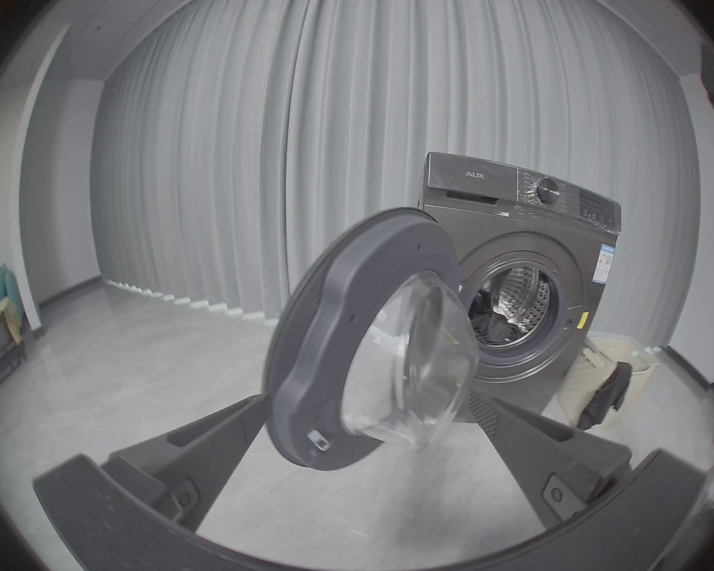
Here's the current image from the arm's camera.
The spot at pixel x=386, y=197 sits 0.961 m from the camera.
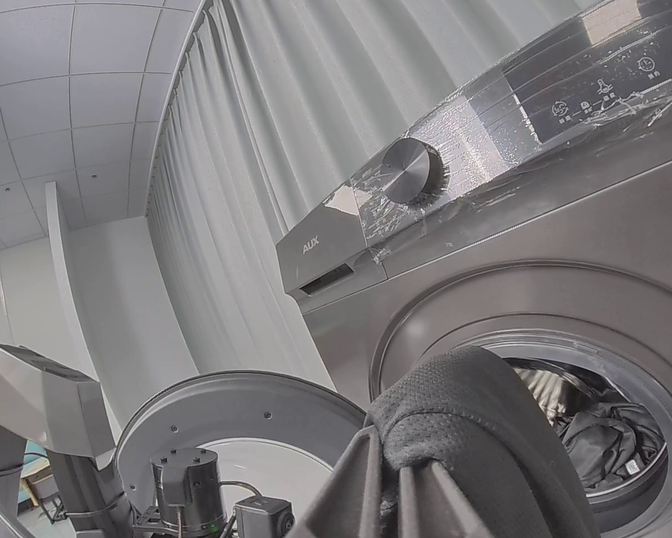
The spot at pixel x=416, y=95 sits 0.737 m from the camera.
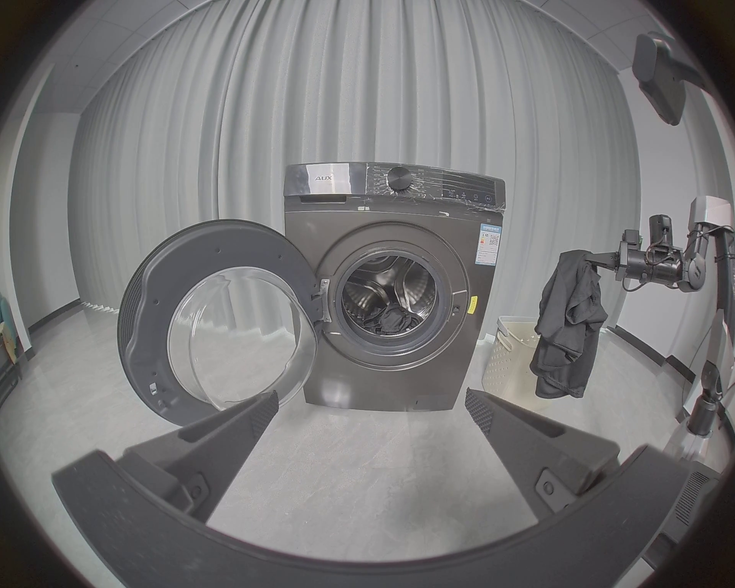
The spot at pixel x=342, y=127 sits 0.838 m from the camera.
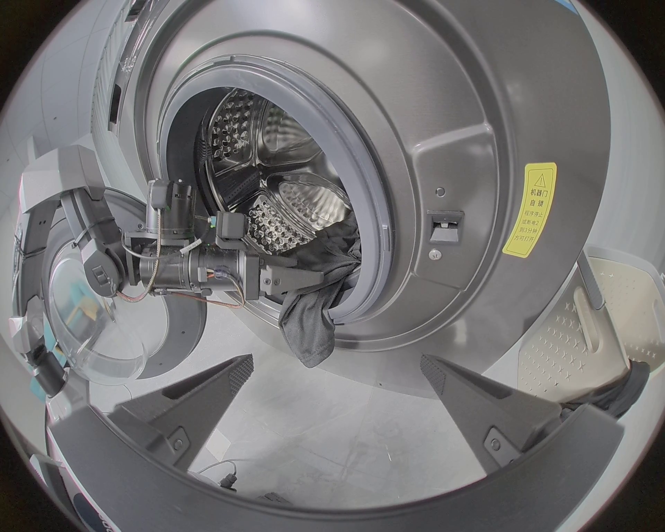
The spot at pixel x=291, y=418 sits 0.399 m from the camera.
